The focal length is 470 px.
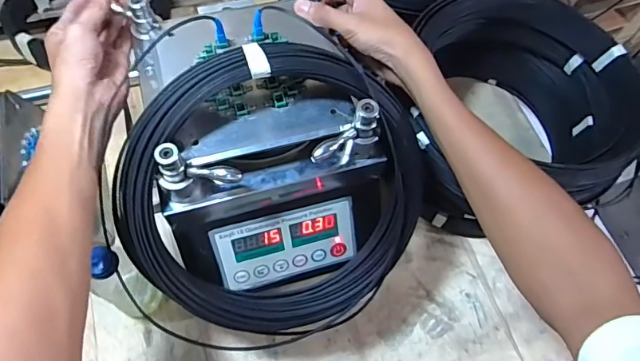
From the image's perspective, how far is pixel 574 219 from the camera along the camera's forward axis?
0.361m

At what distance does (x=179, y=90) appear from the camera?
1.282 feet

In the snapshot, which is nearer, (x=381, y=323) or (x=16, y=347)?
(x=16, y=347)

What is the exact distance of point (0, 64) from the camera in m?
0.781

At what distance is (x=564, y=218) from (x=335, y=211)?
0.724 ft

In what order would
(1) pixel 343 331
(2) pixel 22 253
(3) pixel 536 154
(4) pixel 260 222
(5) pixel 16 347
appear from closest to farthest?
1. (5) pixel 16 347
2. (2) pixel 22 253
3. (4) pixel 260 222
4. (1) pixel 343 331
5. (3) pixel 536 154

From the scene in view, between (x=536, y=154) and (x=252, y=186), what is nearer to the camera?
(x=252, y=186)

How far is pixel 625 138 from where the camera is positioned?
0.535 m

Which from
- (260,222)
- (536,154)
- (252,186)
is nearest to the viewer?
(252,186)

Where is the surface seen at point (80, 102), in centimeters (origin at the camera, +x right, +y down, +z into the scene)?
(-20.9, -6.8, 40.8)

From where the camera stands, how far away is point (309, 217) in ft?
1.634

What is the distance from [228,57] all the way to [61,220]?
0.181m

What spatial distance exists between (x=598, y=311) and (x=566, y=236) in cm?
5.7

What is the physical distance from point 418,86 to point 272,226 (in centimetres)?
20.3

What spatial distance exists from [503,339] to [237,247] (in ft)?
1.270

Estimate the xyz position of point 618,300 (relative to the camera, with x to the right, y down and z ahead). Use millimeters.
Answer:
(213, 86, 334)

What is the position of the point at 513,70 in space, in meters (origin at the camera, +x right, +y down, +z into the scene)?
(0.324, -0.184, 0.782)

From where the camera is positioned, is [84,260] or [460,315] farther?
[460,315]

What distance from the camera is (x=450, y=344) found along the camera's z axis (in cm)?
62.3

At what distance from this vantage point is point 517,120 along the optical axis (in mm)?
790

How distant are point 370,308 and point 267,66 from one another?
38.1cm

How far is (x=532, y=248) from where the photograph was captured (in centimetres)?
37.2

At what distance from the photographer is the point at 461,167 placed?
0.418 m
